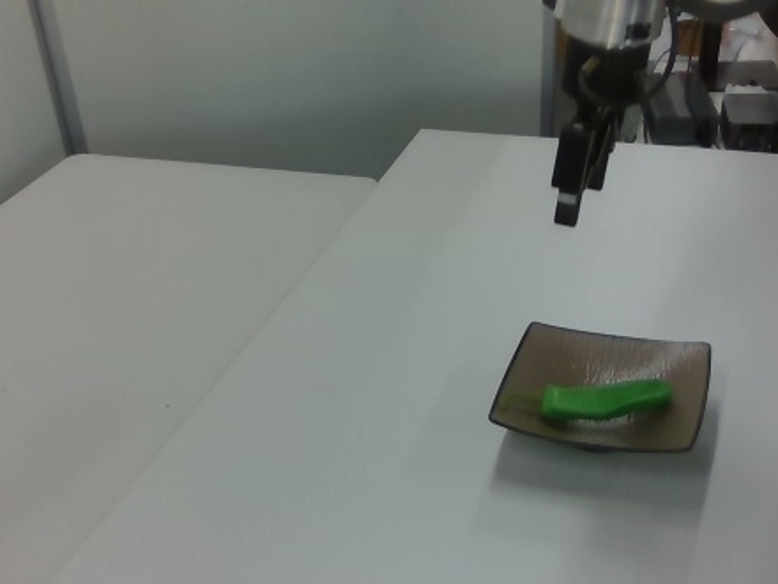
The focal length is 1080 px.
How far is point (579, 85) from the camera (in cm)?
97.0
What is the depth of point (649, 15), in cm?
92.1
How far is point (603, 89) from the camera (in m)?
0.961
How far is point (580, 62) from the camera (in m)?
0.958
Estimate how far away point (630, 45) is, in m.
0.948
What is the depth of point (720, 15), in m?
0.823
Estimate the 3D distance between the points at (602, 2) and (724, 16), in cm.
12.4
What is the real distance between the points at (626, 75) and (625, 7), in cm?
6.2
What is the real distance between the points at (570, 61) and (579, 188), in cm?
11.3
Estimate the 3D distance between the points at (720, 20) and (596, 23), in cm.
12.5
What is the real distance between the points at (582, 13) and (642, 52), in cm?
7.2
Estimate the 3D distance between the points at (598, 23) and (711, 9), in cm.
12.8
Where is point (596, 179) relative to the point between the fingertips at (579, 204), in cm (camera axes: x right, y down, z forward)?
2.3, -3.0, 2.4
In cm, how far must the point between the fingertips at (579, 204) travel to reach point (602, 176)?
4.7
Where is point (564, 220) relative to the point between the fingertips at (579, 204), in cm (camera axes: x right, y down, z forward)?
-2.3, 2.4, -4.5
